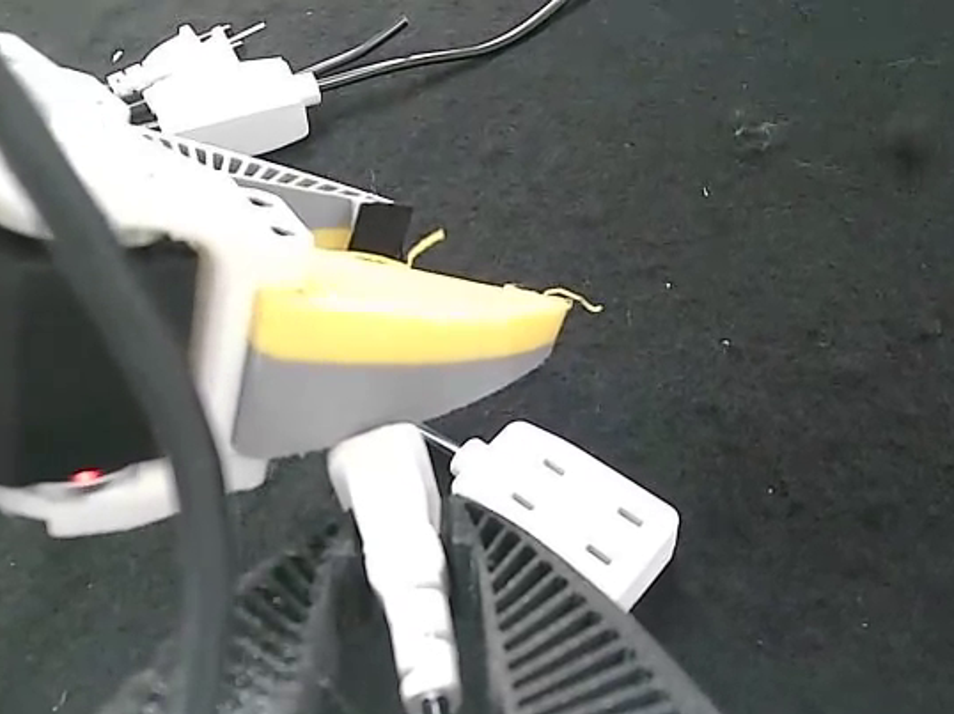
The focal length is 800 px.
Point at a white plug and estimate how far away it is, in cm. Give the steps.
Location: (392, 488)
Edges: (368, 433), (457, 704)
Apparent span = sqrt((457 - 368)^2 + (704 - 433)^2) = 285 px
True span ≈ 4.1 cm
Distance = focal length * true span / apparent span = 800 * 4.1 / 285 = 11.5 cm
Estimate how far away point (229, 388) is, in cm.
11.0
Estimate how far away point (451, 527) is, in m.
0.12
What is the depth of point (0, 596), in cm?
20.5
